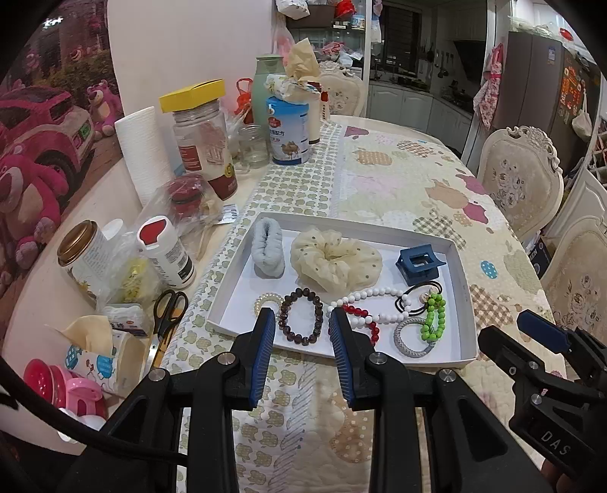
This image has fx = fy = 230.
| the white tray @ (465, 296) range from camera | 27cm |
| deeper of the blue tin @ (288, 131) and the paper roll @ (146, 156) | the blue tin |
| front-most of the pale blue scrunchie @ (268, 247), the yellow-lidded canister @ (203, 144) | the pale blue scrunchie |
